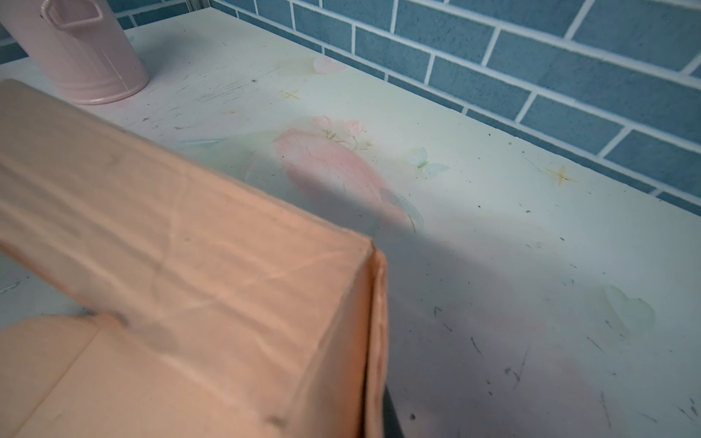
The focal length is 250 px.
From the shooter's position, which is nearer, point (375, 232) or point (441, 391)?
point (441, 391)

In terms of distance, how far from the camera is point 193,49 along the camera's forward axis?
0.382 m

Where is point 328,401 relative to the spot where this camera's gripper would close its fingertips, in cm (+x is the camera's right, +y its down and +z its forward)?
(-1.1, 2.0, 1.4)

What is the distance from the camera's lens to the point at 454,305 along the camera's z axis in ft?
0.597

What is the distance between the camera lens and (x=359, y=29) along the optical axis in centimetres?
35.5

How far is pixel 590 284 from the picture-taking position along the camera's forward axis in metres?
0.199

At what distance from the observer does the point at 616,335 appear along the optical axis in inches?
6.97

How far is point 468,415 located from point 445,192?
17.1cm

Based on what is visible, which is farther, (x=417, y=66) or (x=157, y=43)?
(x=157, y=43)

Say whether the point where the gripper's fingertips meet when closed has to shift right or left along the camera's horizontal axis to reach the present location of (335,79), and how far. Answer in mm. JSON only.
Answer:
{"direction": "left", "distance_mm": 30}

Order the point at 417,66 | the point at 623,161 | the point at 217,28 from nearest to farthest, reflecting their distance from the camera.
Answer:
the point at 623,161
the point at 417,66
the point at 217,28

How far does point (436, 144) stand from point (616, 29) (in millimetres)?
167

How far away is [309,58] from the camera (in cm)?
38.8

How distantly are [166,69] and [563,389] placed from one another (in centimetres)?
53.5

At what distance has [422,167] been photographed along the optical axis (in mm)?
264

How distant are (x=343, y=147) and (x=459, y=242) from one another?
0.153 meters

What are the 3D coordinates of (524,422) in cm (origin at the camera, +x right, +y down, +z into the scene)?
(9.9, 10.6, 14.5)

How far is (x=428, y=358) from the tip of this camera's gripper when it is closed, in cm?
8.6

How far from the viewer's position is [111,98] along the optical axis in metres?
0.292

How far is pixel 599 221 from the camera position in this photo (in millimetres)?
237

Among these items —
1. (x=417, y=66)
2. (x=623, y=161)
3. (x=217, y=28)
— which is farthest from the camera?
(x=217, y=28)

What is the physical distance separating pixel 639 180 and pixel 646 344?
0.187m

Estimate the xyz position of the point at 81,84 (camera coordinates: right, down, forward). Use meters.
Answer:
(-0.305, -0.150, 0.274)

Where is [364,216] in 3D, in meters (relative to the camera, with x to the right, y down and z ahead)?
(0.008, -0.010, 0.222)

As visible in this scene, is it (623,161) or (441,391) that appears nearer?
(441,391)

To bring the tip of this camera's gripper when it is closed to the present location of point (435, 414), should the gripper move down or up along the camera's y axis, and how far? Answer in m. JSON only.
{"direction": "down", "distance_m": 0.051}

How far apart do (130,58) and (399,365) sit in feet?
1.403
